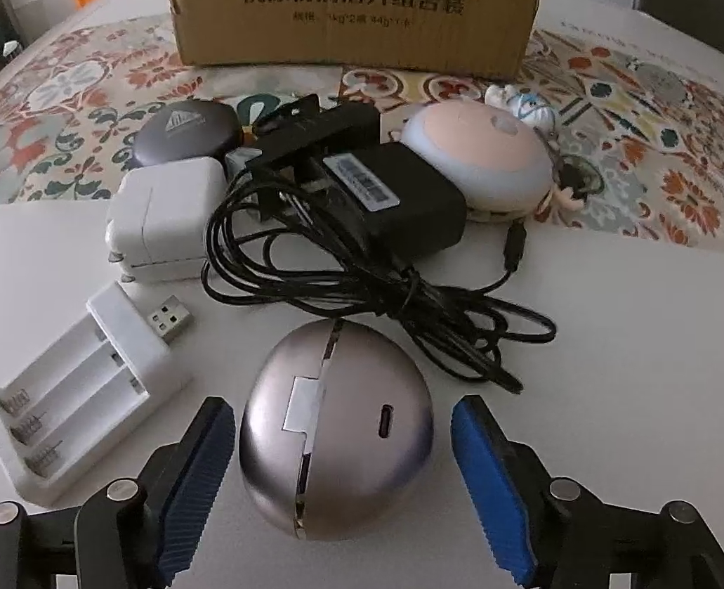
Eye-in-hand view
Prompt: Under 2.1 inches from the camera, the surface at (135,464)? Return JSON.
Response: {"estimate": false}

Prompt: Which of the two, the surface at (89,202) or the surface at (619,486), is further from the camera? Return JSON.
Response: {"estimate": "surface at (89,202)"}

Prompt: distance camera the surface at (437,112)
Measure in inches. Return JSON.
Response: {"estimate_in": 7.0}

